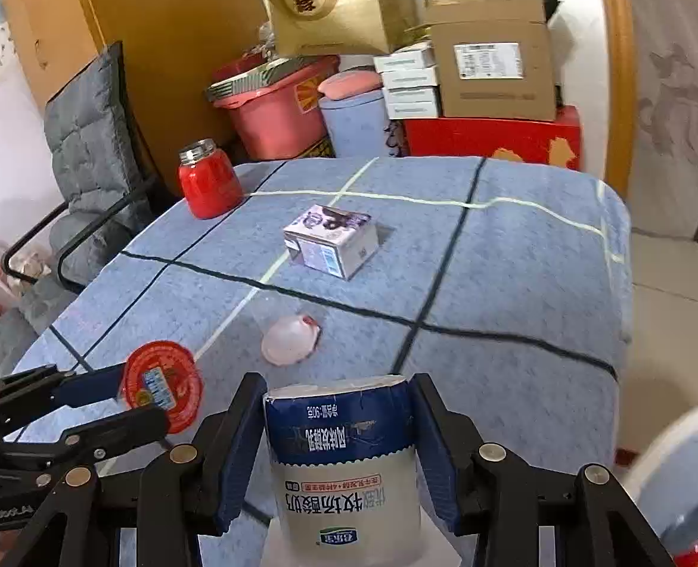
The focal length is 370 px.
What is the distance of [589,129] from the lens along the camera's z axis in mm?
682

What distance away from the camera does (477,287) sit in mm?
266

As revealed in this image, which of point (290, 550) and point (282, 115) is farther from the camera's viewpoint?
point (282, 115)

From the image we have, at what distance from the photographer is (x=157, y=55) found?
26.04 inches

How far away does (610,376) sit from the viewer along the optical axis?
0.186 meters

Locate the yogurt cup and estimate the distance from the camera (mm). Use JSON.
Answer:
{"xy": [344, 464], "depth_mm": 88}

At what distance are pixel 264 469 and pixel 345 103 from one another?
78.7cm

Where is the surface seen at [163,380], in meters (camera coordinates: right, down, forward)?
(-0.090, 0.047, 0.158)

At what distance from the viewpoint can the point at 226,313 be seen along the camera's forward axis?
314 millimetres

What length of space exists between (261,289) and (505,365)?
0.716ft

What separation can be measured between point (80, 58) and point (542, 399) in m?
1.028

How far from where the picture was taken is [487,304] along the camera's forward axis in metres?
0.250

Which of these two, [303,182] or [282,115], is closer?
[303,182]

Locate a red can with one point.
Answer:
[697, 553]

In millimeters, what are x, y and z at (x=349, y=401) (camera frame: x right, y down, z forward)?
(0, 31, 93)

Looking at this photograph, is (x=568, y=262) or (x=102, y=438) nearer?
(x=102, y=438)

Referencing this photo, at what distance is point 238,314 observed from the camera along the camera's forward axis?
0.310 meters

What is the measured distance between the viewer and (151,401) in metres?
0.152

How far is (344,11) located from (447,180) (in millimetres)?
488
